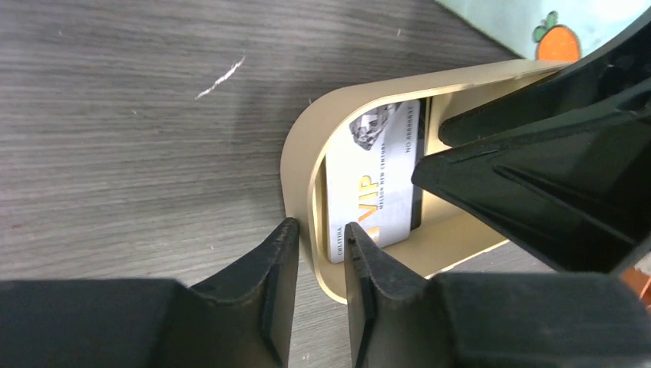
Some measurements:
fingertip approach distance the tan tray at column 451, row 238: 0.023 metres
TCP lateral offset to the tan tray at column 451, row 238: right: 0.079 metres
